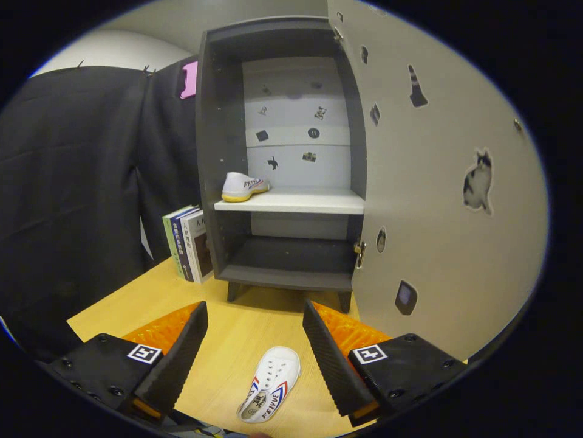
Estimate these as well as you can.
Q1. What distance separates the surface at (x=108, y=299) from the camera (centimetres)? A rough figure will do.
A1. Close to 38 cm.

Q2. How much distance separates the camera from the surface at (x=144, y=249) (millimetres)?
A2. Depth: 895 mm.

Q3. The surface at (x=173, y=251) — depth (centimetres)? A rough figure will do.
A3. Around 56 cm.

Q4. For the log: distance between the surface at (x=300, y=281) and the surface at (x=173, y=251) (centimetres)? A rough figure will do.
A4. approx 43 cm

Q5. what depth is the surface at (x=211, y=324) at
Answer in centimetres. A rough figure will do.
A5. About 39 cm.

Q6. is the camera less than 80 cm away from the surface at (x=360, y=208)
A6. Yes

